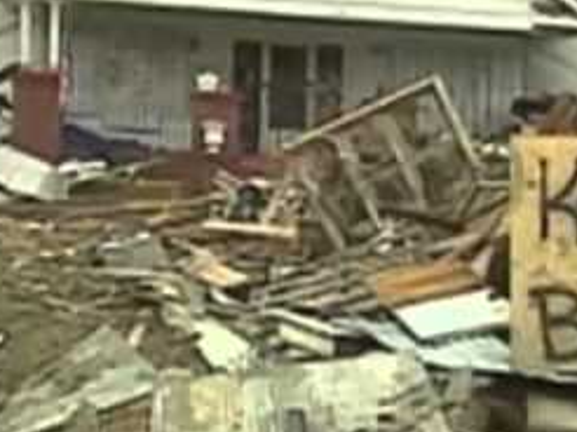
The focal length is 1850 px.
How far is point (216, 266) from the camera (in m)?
9.242
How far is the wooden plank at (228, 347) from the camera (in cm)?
711.7
